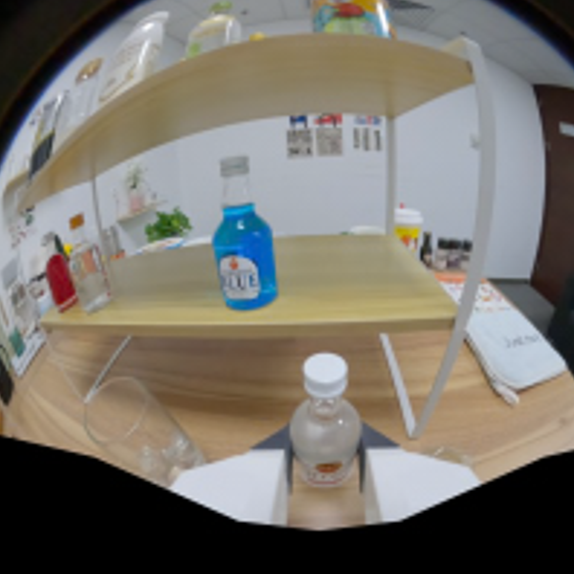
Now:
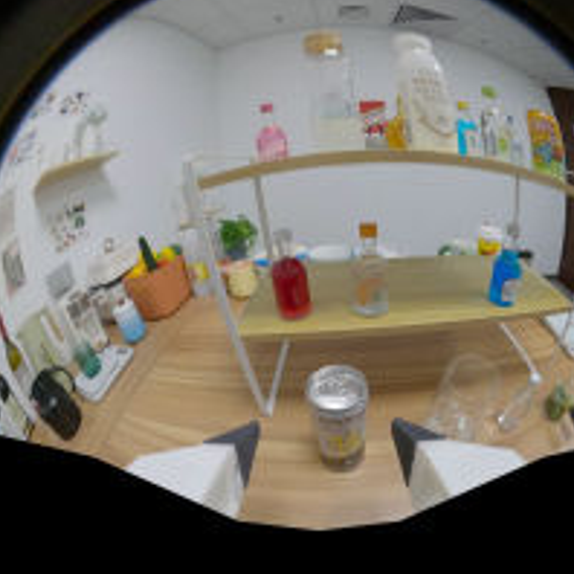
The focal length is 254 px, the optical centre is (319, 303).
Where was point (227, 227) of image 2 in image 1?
[161, 220]
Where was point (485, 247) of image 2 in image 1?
[397, 233]
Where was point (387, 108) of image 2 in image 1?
hidden
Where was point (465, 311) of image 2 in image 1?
[168, 313]
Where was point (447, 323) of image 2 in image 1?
[133, 327]
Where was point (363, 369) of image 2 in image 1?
[169, 374]
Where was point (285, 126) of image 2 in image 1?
hidden
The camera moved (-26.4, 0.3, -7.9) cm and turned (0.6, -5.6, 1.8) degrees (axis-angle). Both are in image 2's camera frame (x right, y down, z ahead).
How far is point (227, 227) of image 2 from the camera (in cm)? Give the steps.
Same point in image 1: (161, 220)
Lens distortion: too large to triangulate
Depth ≈ 134.8 cm
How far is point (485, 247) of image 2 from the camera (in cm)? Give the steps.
Same point in image 1: (397, 233)
Lens distortion: too large to triangulate
Depth ≈ 62.4 cm
